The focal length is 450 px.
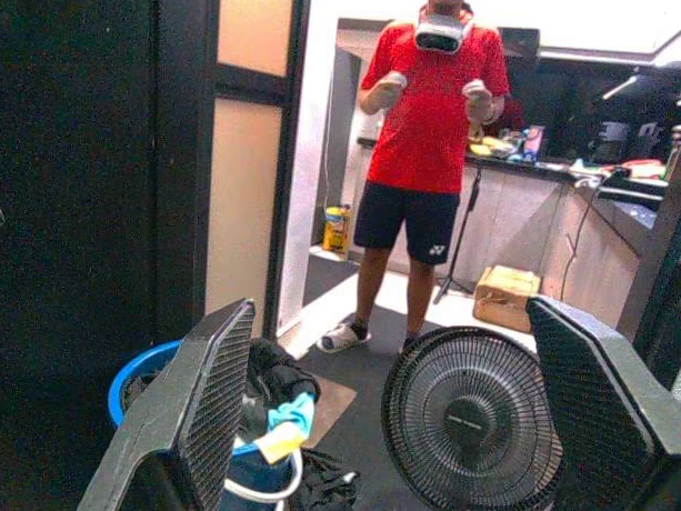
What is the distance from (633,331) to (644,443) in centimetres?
53.8

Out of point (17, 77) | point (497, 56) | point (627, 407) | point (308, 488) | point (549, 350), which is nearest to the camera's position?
point (627, 407)

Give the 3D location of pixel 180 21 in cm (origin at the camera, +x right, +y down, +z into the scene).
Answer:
(-25.5, -37.2, 71.7)

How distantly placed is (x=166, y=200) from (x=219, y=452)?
2.512ft

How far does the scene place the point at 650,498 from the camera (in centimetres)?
7.1

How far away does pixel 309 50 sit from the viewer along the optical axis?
1.480 meters

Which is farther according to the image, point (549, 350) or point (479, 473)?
point (479, 473)

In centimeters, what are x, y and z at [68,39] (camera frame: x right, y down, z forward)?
(-33.7, -26.8, 56.0)

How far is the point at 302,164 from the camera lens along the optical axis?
1.617 metres

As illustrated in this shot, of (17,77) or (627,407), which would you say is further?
(17,77)

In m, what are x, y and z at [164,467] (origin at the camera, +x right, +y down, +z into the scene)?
(-0.026, 0.032, 0.068)

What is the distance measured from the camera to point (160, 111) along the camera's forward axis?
0.724m

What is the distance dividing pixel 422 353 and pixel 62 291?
604mm

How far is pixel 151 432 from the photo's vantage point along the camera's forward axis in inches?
2.76

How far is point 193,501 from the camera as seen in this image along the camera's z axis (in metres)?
0.074

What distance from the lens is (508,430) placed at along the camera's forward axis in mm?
760

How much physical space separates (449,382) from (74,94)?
74.0 centimetres

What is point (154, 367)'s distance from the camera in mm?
784

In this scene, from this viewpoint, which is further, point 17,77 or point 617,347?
point 17,77

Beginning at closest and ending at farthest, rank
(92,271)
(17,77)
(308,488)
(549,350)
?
(549,350)
(17,77)
(92,271)
(308,488)

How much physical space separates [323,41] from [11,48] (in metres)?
1.191

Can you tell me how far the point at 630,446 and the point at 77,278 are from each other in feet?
2.370

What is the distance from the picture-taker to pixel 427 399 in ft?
2.774
